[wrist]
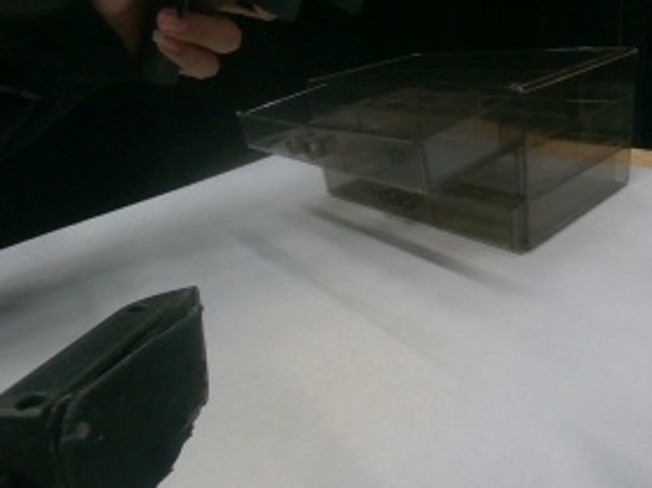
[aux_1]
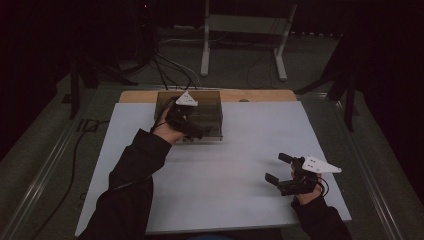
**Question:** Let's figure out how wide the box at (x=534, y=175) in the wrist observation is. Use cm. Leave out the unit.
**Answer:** 25.0

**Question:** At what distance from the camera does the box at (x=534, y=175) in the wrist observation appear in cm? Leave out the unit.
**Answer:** 31.5

